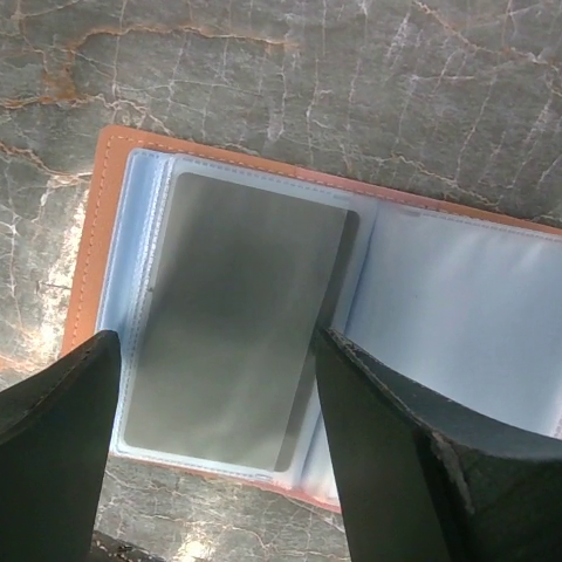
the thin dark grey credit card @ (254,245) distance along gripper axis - 2.1 cm
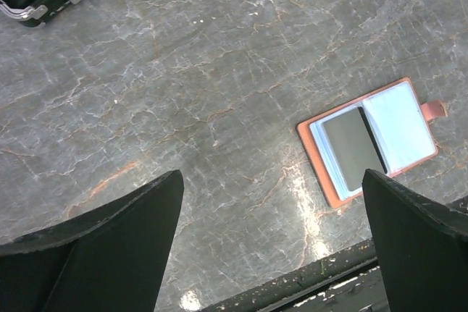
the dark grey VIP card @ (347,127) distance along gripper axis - 15.7 cm
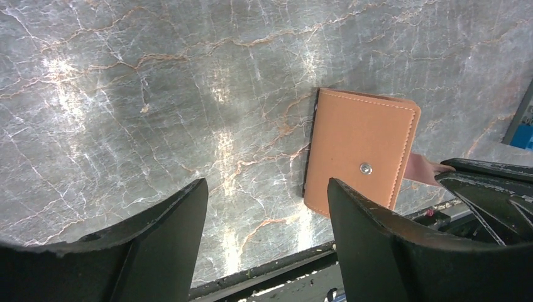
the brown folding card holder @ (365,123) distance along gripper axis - 6.1 cm
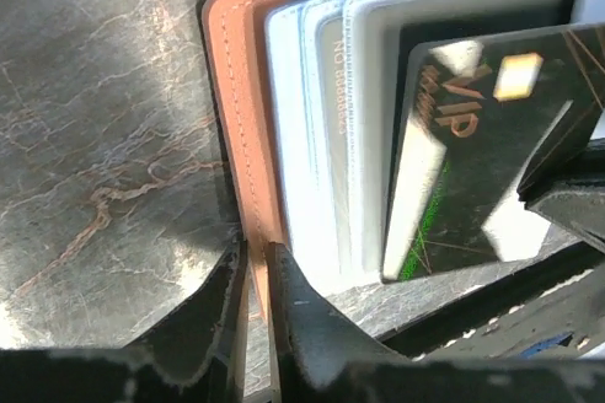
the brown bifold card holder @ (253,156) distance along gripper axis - 0.9 cm
